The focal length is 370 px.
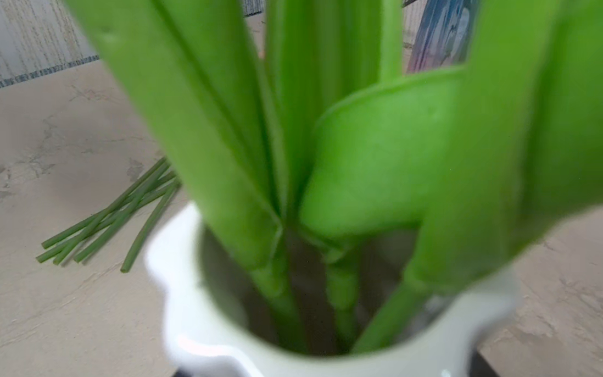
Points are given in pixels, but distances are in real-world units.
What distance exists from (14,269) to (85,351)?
0.105 m

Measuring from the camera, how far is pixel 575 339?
0.231 metres

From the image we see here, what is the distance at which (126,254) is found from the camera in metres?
0.312

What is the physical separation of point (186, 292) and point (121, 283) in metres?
0.269

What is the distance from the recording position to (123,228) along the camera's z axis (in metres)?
0.333

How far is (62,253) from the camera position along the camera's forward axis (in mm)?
311

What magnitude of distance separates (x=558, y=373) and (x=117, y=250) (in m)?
0.321

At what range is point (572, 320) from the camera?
0.240 meters

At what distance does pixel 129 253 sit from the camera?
0.309 metres

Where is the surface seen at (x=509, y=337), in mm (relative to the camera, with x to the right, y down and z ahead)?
(136, 89, 236)

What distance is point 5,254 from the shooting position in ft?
1.050

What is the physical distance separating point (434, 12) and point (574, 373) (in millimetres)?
255

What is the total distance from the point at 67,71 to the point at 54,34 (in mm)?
82

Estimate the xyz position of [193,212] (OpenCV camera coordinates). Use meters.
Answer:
(-0.017, 0.003, 0.062)

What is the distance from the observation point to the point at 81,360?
0.251 metres

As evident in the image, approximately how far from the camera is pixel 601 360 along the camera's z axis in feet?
0.722

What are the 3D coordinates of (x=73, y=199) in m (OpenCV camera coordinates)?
(-0.208, 0.007, 0.366)
